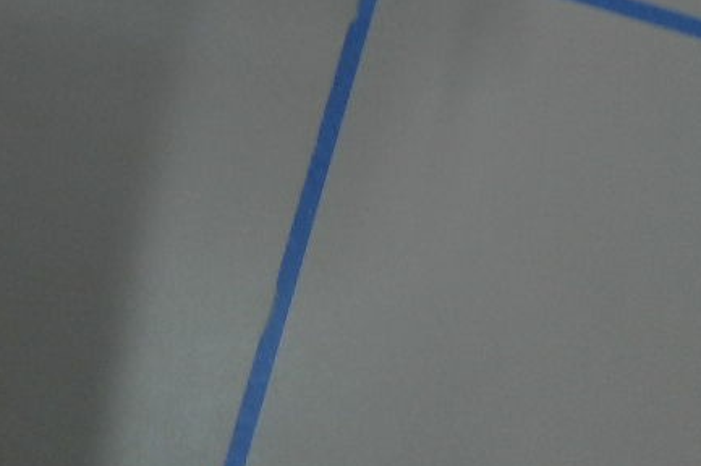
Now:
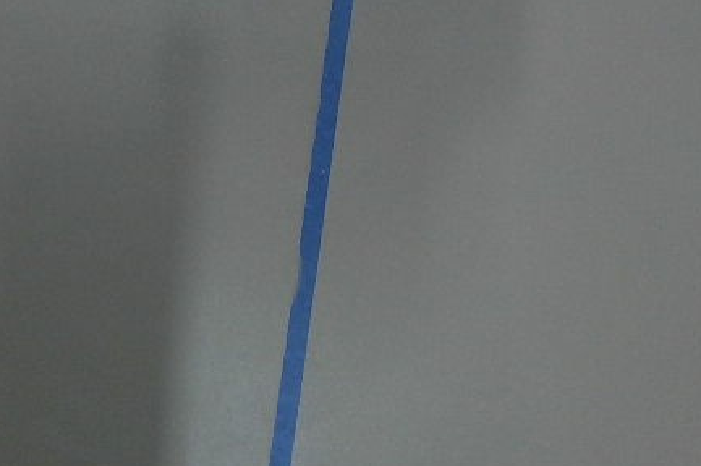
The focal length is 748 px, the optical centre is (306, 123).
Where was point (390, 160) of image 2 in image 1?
[376, 211]
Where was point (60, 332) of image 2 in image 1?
[36, 335]
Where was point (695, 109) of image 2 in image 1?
[668, 199]
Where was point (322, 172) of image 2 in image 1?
[310, 213]
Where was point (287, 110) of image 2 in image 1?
[284, 150]
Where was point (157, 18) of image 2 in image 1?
[171, 44]
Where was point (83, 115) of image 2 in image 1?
[85, 128]
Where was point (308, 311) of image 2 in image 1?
[278, 344]
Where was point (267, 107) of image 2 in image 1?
[266, 144]
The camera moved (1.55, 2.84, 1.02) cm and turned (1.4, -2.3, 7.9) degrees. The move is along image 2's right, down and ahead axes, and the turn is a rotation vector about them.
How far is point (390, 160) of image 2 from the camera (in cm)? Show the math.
In image 1: (376, 211)
Lens distortion: small
Without the rotation = (376, 211) rotated by (-1.4, 2.3, -7.9) degrees = (419, 217)
Shift in y = 217 - 160 = 57 px
Pixels from centre = 217 - 123 = 94 px
Depth = (focal length * move down - pixels from centre * move ahead) / shift = (748 * 2.84 - 94 * 1.02) / 57 = (2124.32 - 95.88) / 57 = 2028.44 / 57 = 35.6 cm
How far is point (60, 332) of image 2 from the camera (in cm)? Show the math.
In image 1: (36, 335)
Lens distortion: small
Without the rotation = (36, 335) rotated by (-1.4, 2.3, -7.9) degrees = (100, 385)
Shift in y = 385 - 332 = 53 px
Pixels from centre = 385 - 123 = 262 px
Depth = (focal length * move down - pixels from centre * move ahead) / shift = (748 * 2.84 - 262 * 1.02) / 53 = (2124.32 - 267.24) / 53 = 1857.08 / 53 = 35.0 cm
